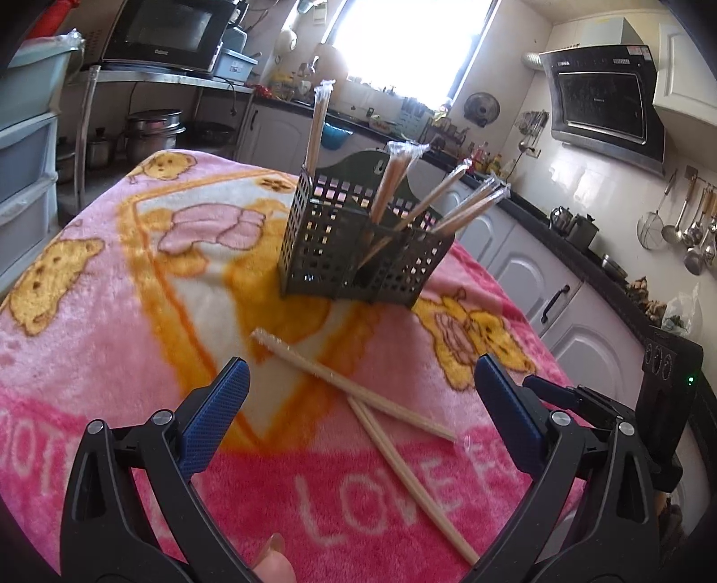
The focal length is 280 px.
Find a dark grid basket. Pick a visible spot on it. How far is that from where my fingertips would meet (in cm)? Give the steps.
Where the fingertips would meet: at (357, 358), depth ~ 13.1 cm
Dark grid basket: at (330, 229), depth ~ 25.8 cm
Forward = object depth - fingertip depth = 25.8 - 13.1 = 12.7 cm
Right of the fingertips ~ -2.6 cm
Down from the fingertips ~ -8.8 cm
Straight-line distance = sqrt(forward**2 + right**2 + down**2) = sqrt(12.7**2 + (-2.6)**2 + (-8.8)**2) = 15.7 cm
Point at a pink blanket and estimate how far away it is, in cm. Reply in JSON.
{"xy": [157, 286], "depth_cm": 21.7}
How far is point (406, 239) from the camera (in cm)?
28.6
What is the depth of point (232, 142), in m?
1.338
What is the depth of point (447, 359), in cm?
30.0
